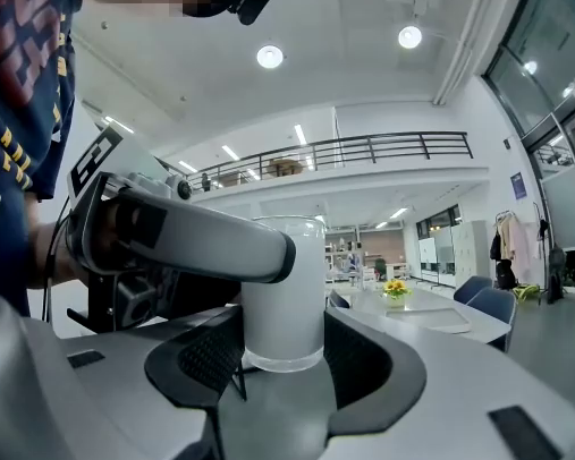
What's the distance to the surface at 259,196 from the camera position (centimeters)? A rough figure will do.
365 cm or so.
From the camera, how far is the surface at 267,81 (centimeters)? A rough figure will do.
I'd say 355 cm.
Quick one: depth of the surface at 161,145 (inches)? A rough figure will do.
I'd say 204 in.
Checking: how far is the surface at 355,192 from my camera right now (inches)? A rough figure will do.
Looks like 133 in.
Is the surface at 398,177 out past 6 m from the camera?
No.
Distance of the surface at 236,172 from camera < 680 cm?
Yes.
